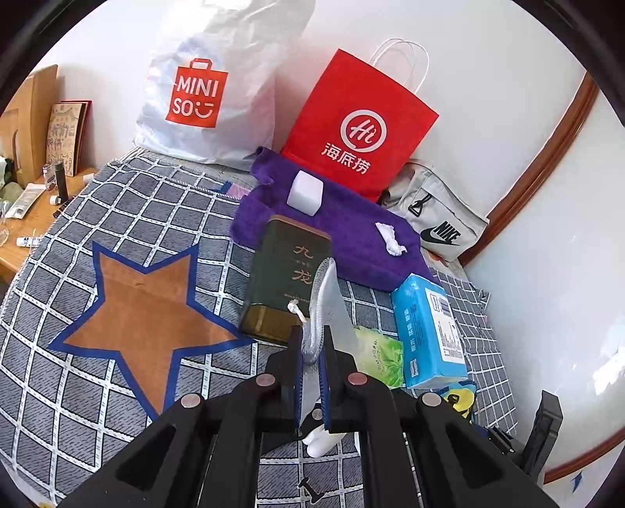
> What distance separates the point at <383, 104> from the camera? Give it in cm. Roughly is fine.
33
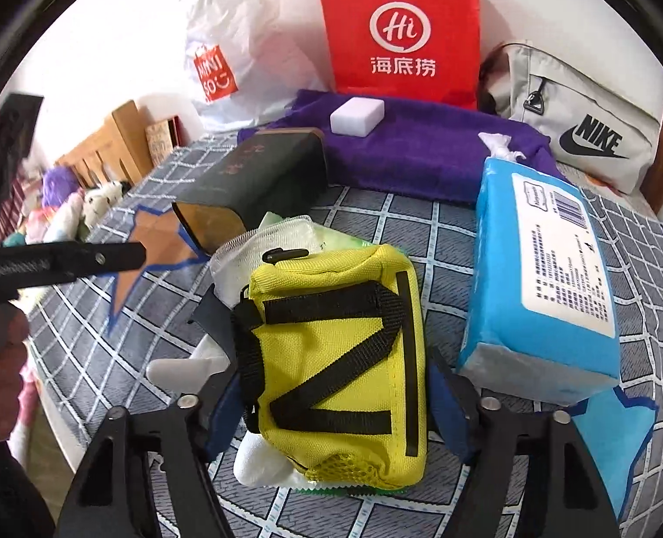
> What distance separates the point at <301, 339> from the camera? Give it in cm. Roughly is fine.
11
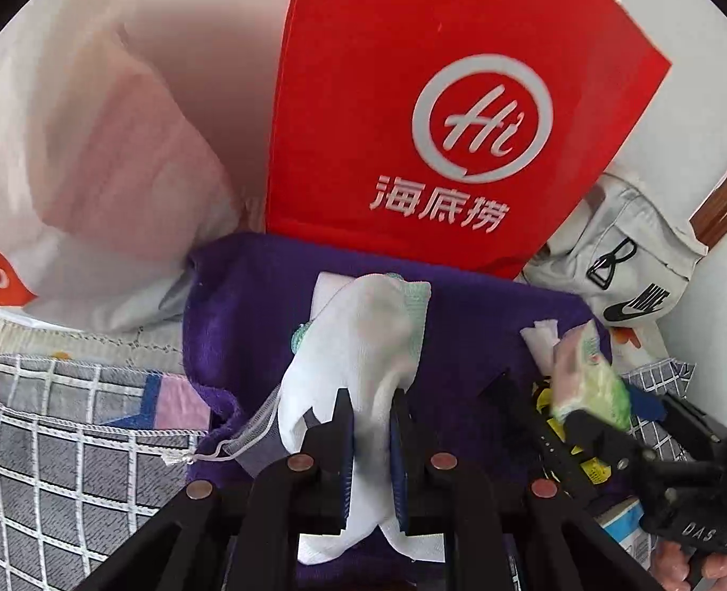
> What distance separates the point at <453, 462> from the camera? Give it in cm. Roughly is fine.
7
